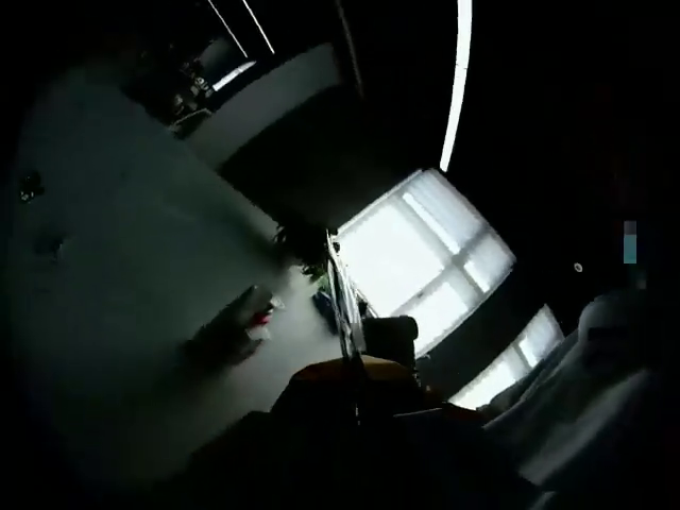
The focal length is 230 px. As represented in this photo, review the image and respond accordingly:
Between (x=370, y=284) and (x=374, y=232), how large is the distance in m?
0.647

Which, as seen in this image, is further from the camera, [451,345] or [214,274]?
[451,345]

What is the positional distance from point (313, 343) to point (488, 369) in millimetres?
2463

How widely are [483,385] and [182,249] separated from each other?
3.060m

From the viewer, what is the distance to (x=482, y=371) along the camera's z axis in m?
2.009

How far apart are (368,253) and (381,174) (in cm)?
105.3

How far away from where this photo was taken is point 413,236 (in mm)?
2664

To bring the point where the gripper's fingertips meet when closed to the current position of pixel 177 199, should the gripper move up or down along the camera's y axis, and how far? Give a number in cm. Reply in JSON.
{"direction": "up", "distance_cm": 22.1}

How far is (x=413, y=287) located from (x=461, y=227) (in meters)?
0.983

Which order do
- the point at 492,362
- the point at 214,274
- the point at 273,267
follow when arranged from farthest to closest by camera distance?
the point at 492,362
the point at 273,267
the point at 214,274

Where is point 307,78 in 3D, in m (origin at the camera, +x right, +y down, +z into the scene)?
(-0.494, -2.349, 2.280)

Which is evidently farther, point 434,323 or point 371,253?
point 371,253

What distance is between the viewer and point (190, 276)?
1.354ft

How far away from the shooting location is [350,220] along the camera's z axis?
108.73 inches

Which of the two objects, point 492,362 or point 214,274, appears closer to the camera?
point 214,274

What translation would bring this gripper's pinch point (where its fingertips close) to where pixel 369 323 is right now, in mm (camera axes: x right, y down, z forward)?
(32, 33, 139)

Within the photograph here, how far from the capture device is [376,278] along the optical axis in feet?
8.655

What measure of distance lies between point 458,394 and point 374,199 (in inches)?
104.31

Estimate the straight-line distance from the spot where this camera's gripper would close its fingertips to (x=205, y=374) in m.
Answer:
0.311

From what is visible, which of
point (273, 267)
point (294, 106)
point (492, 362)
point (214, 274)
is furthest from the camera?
point (294, 106)

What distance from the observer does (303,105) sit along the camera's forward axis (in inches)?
103.69

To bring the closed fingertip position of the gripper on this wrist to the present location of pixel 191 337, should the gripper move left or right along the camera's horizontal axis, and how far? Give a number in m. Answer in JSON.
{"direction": "left", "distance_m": 0.267}

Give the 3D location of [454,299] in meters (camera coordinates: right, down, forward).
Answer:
(1.282, 0.516, 2.385)

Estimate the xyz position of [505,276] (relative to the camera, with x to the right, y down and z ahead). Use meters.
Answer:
(1.966, 0.266, 2.242)

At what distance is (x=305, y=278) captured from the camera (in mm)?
1423

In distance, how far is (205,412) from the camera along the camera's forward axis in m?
0.220

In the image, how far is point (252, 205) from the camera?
4.608 ft
